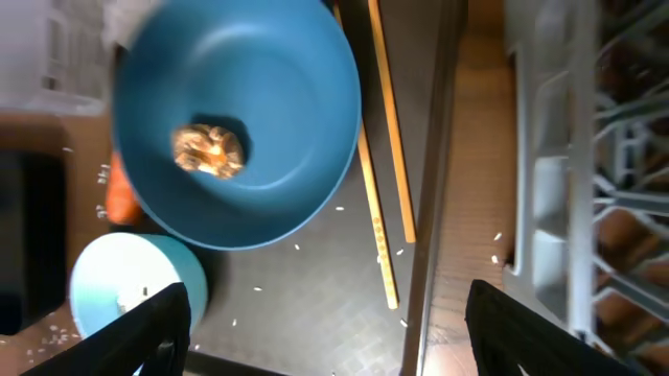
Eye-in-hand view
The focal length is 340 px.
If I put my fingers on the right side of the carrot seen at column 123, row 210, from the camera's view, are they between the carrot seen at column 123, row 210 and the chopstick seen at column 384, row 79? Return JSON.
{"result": "yes"}
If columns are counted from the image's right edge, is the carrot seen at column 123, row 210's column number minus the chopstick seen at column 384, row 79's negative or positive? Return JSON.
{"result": "positive"}
